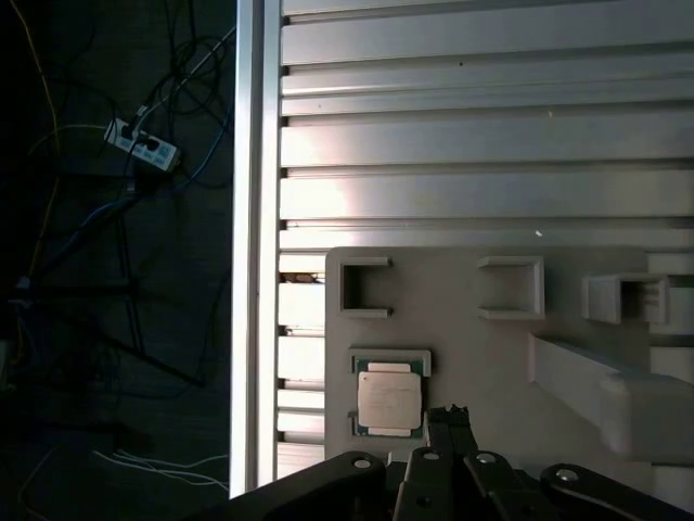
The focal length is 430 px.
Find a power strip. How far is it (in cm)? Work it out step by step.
Location: (165, 156)
Opposite edges: (136, 157), (148, 133)
Span in the image = sqrt((148 - 136)**2 + (157 - 133)**2) = 27 px
Actual span ~ 7.4 cm
Distance from the camera = focal length * actual span / span in the image = 430 * 7.4 / 27 = 117.9 cm
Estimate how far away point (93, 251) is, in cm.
124.4
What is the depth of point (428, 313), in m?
0.299
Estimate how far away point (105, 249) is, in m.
1.239
